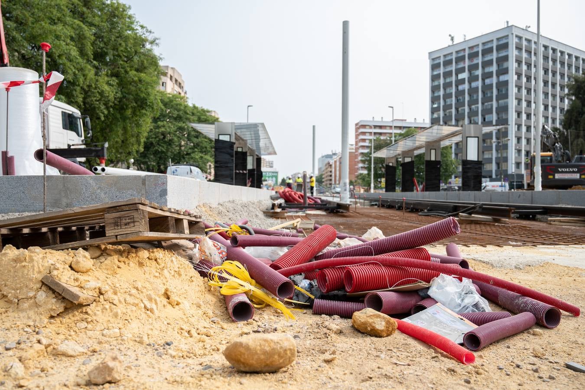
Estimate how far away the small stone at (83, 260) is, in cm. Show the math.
Edges: (81, 248), (81, 272)
Actual size: about 19.8 cm
Size in the image = 272 - 248 = 24 px
Focal length: about 410 px
Distance = focal length * actual size / size in the image = 410 * 19.8 / 24 = 338.2 cm
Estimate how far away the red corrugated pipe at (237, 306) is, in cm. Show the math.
Edges: (226, 307), (253, 307)
Actual size: about 24.6 cm
Size in the image = 253 - 226 = 27 px
Distance = focal length * actual size / size in the image = 410 * 24.6 / 27 = 373.6 cm
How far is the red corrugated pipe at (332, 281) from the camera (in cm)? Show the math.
Edges: (316, 278), (343, 278)
Actual size: about 27.4 cm
Size in the image = 343 - 316 = 27 px
Distance = focal length * actual size / size in the image = 410 * 27.4 / 27 = 416.1 cm
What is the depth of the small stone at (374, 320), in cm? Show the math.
Edges: (352, 314), (395, 332)
Actual size: about 37.2 cm
Size in the image = sqrt((395 - 352)^2 + (332 - 314)^2) = 47 px
Distance = focal length * actual size / size in the image = 410 * 37.2 / 47 = 324.5 cm
